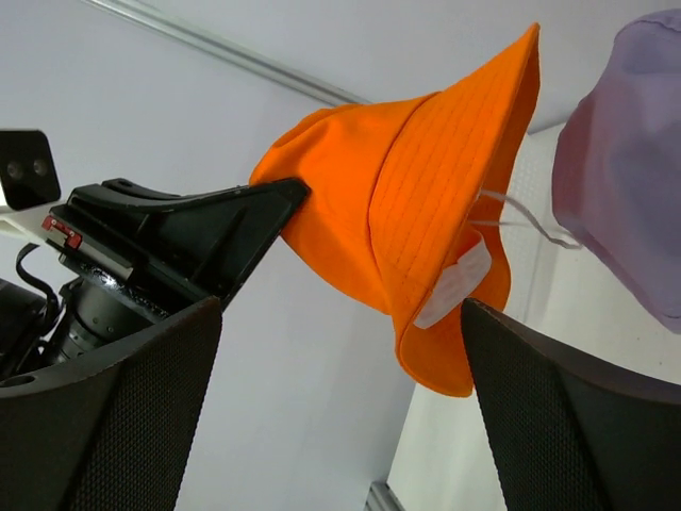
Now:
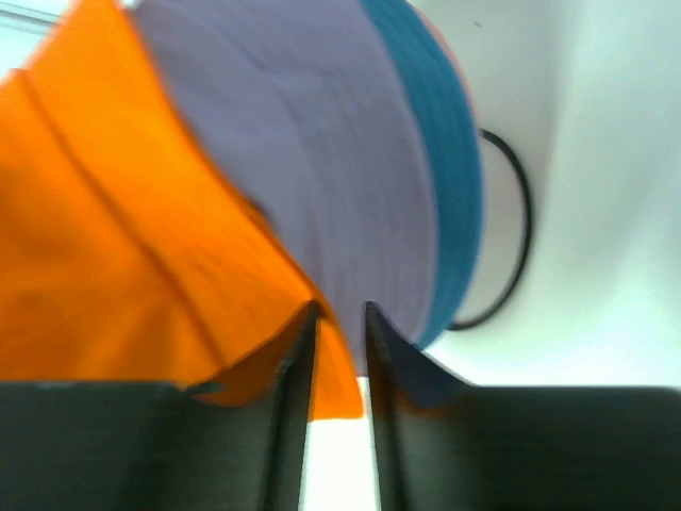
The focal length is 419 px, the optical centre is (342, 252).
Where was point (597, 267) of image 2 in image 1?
out of view
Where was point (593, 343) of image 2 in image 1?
out of view
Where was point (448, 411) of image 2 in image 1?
on the gripper
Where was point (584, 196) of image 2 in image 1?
out of view
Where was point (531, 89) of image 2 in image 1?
out of view
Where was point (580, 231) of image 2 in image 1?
out of view
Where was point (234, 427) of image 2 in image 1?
on the gripper
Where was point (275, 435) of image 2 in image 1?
on the gripper
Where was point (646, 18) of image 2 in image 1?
out of view
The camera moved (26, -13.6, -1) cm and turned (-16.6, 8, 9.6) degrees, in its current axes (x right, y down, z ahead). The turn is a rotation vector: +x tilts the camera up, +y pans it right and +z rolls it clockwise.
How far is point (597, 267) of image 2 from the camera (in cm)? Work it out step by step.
Same point in image 1: out of view, so can't triangulate
Depth by eye ~ 20.7 cm
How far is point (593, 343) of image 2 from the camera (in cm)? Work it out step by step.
Same point in image 1: out of view, so can't triangulate
Depth by eye ~ 20.8 cm
